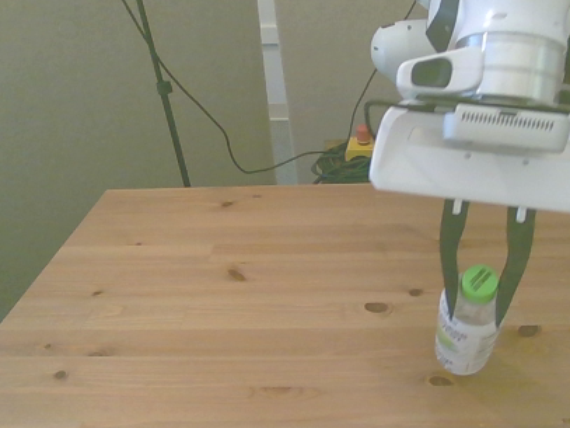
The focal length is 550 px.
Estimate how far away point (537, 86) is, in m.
0.409
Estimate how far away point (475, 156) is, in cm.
44.0
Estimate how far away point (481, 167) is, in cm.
43.9
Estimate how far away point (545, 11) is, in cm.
40.7
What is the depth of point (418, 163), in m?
0.448
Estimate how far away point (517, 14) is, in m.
0.407
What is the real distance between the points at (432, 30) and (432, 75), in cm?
9.6
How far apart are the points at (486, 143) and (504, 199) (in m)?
0.047
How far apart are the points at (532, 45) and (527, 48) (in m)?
0.005
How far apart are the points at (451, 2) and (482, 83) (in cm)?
9.9
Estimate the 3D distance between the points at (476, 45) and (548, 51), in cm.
5.2
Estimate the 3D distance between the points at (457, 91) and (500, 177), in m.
0.076
